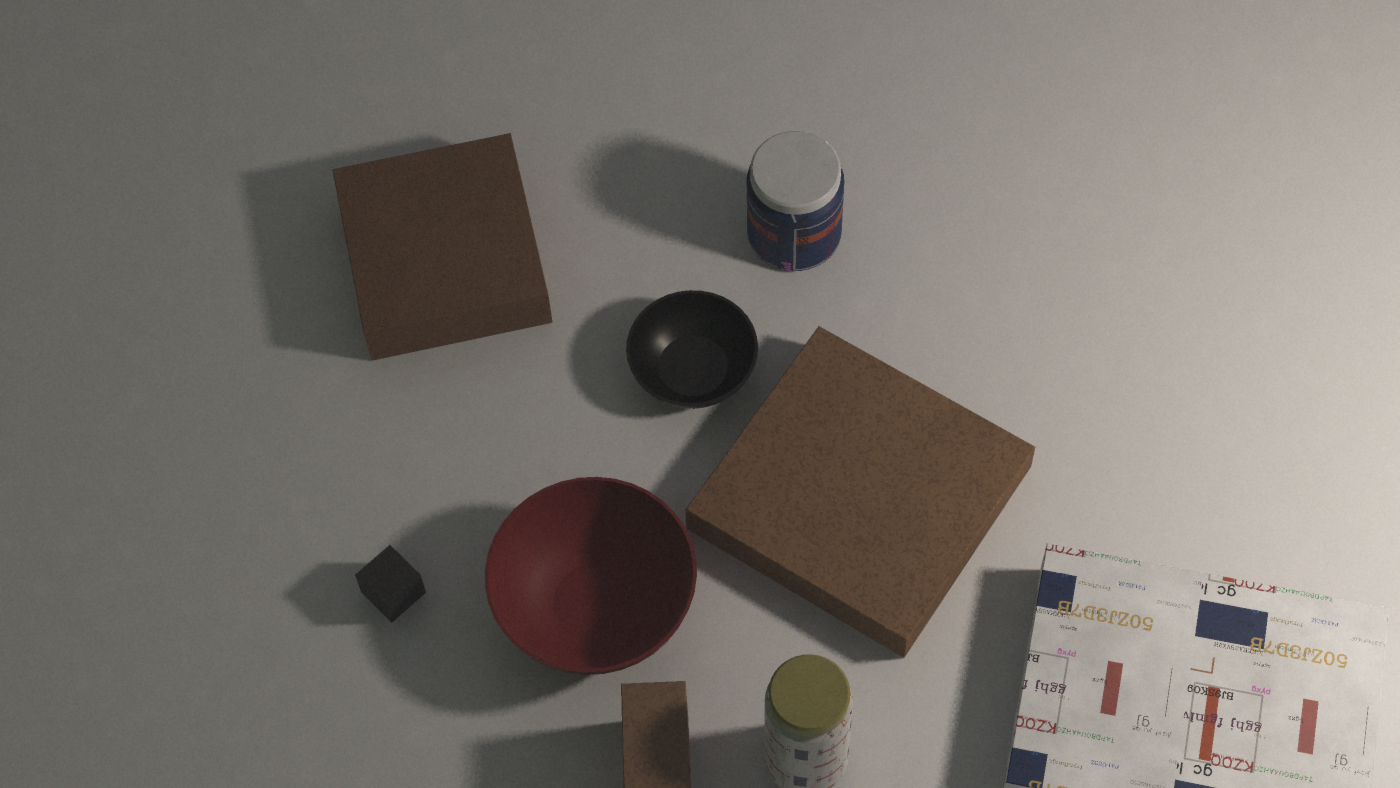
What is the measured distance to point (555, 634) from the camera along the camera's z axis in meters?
2.039

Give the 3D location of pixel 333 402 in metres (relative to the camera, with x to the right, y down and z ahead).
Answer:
(-0.315, 0.007, 2.149)

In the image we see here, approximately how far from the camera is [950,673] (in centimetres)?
202.2

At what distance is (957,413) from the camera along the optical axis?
208.7 cm

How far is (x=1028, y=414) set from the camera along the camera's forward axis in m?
2.129

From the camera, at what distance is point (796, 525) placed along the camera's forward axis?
2.043 m

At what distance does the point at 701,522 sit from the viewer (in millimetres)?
2053

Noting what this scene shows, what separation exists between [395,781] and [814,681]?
1.193 ft

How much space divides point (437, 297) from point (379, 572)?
252 millimetres

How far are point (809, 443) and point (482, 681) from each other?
0.332m

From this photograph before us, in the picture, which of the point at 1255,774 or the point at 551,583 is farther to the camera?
the point at 551,583

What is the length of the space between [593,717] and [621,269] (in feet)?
1.368

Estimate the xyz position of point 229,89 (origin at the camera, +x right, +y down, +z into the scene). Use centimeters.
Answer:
(-43.3, -28.0, 230.2)

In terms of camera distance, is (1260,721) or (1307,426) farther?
(1307,426)

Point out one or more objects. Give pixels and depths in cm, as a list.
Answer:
- jar (807,723): 184.7 cm

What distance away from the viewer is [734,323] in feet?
7.059

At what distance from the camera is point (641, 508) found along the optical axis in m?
2.047
